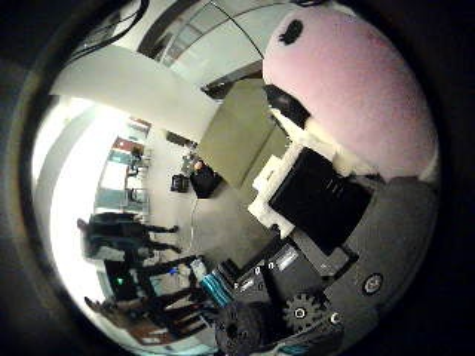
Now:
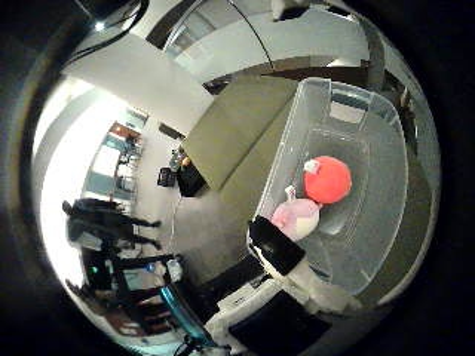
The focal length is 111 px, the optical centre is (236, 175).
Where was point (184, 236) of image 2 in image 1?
[205, 236]
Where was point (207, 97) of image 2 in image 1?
[211, 102]
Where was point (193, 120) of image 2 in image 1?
[203, 125]
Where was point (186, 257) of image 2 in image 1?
[208, 256]
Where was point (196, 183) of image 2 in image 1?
[211, 184]
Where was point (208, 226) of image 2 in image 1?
[227, 223]
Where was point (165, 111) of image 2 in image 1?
[171, 119]
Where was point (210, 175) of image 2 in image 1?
[226, 174]
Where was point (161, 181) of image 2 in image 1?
[174, 188]
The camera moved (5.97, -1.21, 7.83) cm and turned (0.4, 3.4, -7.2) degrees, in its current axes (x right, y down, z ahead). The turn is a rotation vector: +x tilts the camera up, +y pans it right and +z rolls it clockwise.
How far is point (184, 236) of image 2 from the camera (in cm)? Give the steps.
Same point in image 1: (205, 236)
Lens distortion: too large to triangulate
Estimated depth ≈ 122.8 cm
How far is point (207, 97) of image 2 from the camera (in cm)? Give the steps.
Same point in image 1: (211, 102)
Lens distortion: too large to triangulate
Estimated depth ≈ 98.8 cm
